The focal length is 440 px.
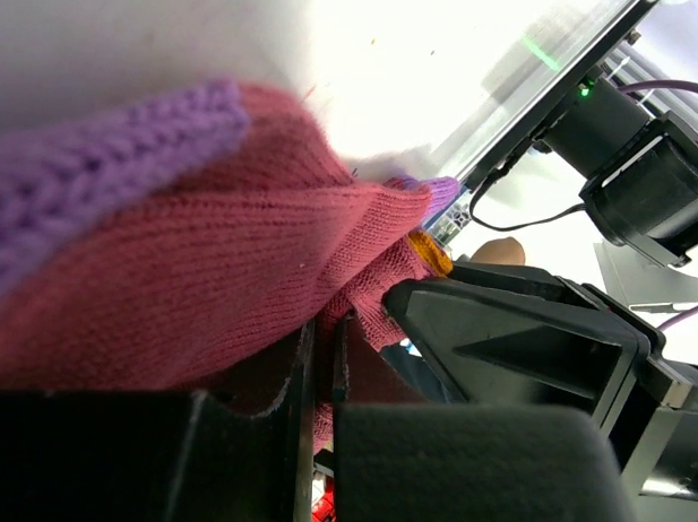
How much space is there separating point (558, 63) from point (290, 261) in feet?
0.798

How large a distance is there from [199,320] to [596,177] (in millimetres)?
367

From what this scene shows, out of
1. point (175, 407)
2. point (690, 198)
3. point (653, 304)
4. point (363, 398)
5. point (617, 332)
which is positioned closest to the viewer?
point (175, 407)

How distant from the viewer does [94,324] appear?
0.169 ft

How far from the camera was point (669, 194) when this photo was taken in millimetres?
309

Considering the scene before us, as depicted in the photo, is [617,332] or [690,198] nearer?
[617,332]

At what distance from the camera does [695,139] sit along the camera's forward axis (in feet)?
1.021

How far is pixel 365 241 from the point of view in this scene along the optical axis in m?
0.122

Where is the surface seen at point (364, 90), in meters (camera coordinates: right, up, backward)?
(0.003, 0.030, -0.077)

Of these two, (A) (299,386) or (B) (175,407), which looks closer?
(B) (175,407)

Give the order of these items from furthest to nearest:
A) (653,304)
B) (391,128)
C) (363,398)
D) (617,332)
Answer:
(653,304) > (617,332) > (391,128) > (363,398)

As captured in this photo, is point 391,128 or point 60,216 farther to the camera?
point 391,128

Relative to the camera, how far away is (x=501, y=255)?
940mm

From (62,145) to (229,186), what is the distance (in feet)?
0.085

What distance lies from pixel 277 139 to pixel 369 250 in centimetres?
7.1

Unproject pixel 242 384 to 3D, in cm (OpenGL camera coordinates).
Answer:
(-1.9, -2.3, -8.0)

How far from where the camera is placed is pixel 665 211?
314mm

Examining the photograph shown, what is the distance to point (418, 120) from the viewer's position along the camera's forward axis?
0.392 feet

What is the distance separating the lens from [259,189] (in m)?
0.068

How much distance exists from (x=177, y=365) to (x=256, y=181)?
1.34 inches

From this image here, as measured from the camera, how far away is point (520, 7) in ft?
0.360

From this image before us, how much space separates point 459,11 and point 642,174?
1.007 ft

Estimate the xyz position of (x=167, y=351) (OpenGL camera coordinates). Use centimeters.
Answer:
(-2.8, -1.4, -6.8)
